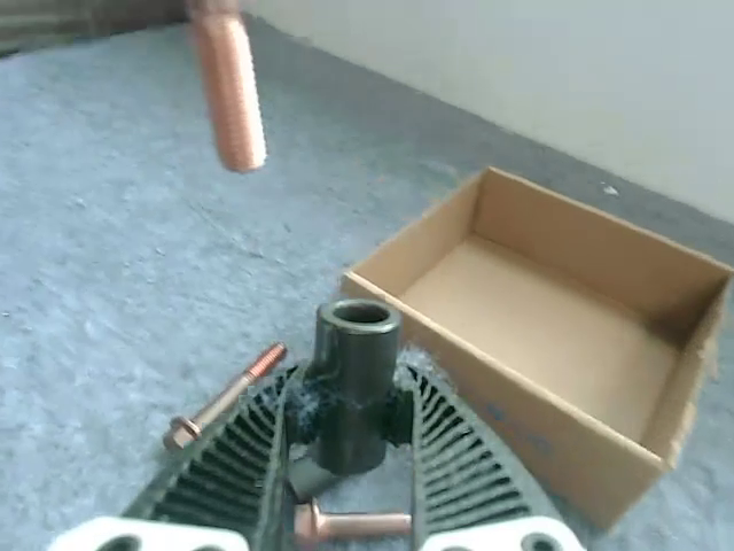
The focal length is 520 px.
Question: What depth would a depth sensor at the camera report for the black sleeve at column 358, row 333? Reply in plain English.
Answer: Looks like 101 mm.

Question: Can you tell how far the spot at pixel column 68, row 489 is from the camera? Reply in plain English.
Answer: 215 mm or so.

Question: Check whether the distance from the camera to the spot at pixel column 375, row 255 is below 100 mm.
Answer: No.

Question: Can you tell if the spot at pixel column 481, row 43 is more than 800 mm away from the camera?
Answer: No.

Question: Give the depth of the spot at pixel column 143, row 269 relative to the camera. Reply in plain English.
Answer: 318 mm from the camera.

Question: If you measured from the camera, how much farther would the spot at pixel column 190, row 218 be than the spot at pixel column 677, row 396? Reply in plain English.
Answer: It's 120 mm deeper.

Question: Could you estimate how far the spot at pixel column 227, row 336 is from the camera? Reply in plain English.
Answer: The spot at pixel column 227, row 336 sits about 283 mm away.

